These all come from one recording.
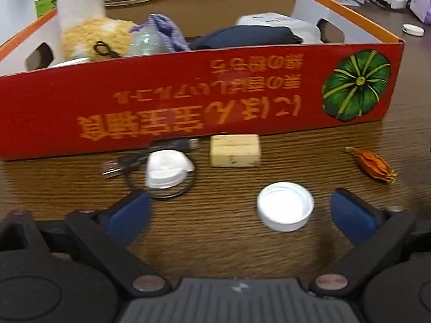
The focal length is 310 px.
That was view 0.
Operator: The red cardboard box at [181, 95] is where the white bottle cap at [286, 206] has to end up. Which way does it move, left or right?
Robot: left
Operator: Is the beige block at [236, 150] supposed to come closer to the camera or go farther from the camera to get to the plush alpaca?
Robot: farther
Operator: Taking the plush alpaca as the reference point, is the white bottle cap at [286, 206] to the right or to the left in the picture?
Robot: right
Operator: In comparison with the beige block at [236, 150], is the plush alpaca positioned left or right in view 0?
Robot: left
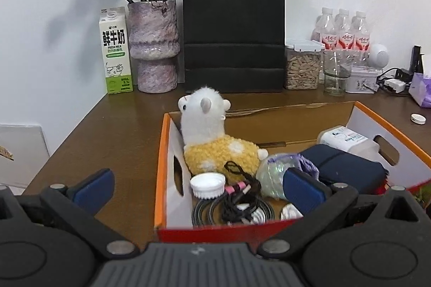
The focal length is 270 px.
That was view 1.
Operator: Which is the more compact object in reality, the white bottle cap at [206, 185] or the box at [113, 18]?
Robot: white bottle cap
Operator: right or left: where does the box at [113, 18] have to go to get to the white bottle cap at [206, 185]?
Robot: right
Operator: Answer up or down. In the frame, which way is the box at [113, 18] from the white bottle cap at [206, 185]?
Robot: up
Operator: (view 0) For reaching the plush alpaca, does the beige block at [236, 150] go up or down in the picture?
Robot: up
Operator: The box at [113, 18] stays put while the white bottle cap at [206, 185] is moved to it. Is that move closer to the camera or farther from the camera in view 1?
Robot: farther
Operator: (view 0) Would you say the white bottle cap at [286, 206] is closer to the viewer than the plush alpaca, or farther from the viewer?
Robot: closer
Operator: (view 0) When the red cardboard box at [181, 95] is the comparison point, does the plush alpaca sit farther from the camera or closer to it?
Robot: farther
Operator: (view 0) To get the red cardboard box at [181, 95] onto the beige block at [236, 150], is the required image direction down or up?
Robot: down
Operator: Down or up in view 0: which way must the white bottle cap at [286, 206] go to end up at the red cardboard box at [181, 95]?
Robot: up
